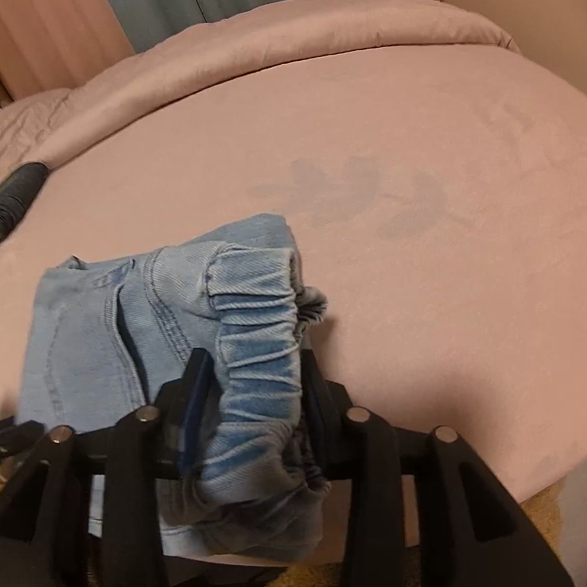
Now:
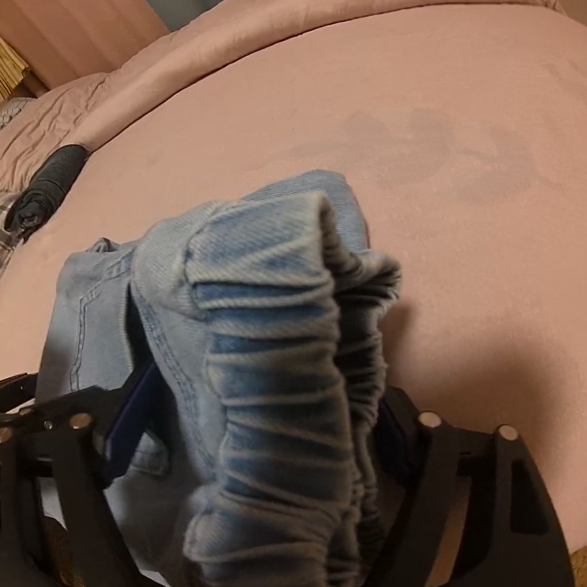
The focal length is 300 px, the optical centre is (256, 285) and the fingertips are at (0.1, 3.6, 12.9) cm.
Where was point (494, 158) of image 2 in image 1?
[411, 199]
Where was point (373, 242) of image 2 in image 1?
[304, 269]
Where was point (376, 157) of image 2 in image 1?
[313, 200]
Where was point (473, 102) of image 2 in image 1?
[402, 150]
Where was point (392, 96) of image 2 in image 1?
[333, 144]
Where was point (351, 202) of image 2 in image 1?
[289, 239]
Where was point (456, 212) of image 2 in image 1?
[373, 244]
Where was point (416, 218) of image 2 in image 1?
[341, 249]
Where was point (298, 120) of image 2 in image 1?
[251, 162]
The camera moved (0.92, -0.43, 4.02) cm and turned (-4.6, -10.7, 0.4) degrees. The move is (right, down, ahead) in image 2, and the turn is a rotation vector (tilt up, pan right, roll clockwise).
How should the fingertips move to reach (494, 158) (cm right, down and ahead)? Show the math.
Same point in image 1: (411, 199)
Lens distortion: too large to triangulate
Depth ≈ 11.1 cm
Right of the camera ≈ 12.8 cm
Down from the camera ≈ -6.8 cm
From the fingertips = (right, down, depth) − fingertips = (12.8, -6.8, 11.1) − (0.1, 3.6, 12.9) = (12.7, -10.4, -1.8) cm
Would closing now pinch that exact spot? no
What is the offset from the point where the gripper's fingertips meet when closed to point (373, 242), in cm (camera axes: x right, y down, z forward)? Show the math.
Same point in image 1: (304, 269)
Lens distortion: small
Corrected for the turn = (304, 269) rotated by (4.6, 10.7, -0.4) degrees = (364, 243)
Parallax in x = 364 − 373 = -9 px, too small to triangulate
Depth ≈ 12.8 cm
Right of the camera ≈ 5.3 cm
Down from the camera ≈ -2.0 cm
From the fingertips = (right, down, depth) − fingertips = (5.3, -2.0, 12.8) − (0.1, 3.6, 12.9) = (5.2, -5.6, -0.1) cm
Would closing now pinch that exact spot? no
